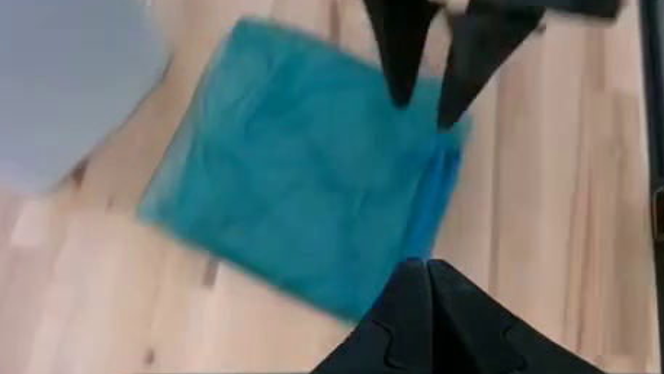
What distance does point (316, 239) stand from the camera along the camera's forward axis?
1.283 feet

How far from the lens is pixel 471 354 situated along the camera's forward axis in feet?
0.214

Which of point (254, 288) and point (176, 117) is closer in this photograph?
point (254, 288)

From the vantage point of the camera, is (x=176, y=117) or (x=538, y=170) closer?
(x=538, y=170)

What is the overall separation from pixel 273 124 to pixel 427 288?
334 millimetres

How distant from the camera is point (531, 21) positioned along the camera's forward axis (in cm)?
23.4

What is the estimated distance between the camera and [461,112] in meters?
0.272

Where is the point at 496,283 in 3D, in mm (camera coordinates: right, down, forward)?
(135, 79, 371)

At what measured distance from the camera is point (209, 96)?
1.304ft

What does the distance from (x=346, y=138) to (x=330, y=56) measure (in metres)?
0.079

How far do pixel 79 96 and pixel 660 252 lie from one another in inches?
19.19

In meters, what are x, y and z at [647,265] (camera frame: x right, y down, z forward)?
(0.264, 0.066, 0.363)

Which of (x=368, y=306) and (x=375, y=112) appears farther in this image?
(x=375, y=112)

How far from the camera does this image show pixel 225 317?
0.382m

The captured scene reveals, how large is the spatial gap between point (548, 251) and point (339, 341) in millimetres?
188

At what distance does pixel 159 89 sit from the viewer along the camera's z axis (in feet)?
1.499

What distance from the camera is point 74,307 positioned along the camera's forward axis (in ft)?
1.299

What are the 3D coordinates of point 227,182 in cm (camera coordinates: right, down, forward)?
(-8.4, -0.3, 39.7)

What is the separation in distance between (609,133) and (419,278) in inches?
15.69

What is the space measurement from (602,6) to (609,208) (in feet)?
0.774

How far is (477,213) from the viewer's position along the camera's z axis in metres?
0.392
